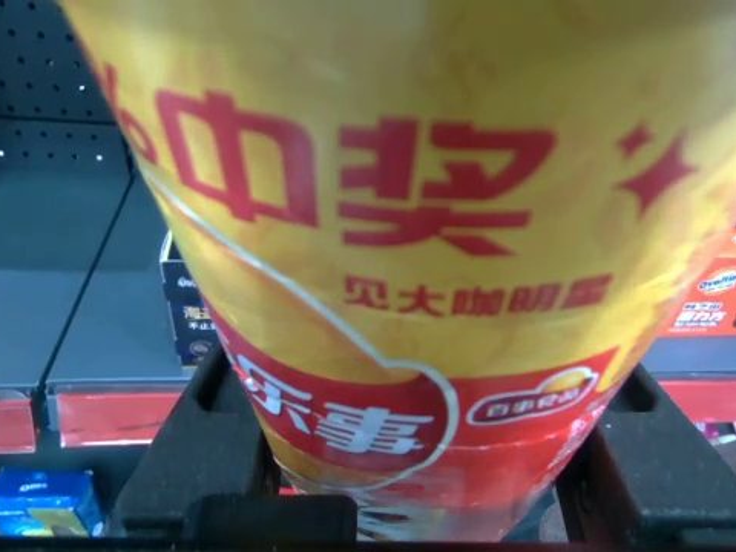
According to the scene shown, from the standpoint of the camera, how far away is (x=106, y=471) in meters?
0.635

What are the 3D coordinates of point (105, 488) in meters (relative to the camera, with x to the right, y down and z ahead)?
(-0.338, 0.273, 0.647)

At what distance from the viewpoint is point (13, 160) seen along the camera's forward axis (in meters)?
0.551

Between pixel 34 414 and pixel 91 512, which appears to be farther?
pixel 91 512

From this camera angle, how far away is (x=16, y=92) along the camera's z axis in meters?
0.519

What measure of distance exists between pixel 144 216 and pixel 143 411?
0.225 m

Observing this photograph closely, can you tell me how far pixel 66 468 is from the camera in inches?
24.69

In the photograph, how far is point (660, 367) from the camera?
437 mm

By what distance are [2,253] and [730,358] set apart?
0.671 m

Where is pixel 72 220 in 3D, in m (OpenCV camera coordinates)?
(-0.293, -0.056, 0.500)

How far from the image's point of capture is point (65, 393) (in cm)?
36.1

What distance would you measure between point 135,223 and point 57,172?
5.53 inches

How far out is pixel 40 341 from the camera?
1.274 feet

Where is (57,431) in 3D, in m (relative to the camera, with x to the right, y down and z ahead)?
(-0.229, 0.115, 0.372)

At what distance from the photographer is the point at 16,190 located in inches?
20.76

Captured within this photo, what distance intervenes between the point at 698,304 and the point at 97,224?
1.874ft

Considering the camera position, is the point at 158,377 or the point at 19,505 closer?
the point at 158,377

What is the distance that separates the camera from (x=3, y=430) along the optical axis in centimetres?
35.9

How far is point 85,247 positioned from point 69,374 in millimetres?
152

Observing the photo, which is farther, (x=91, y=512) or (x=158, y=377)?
(x=91, y=512)

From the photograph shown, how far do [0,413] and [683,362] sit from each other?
1.799 feet
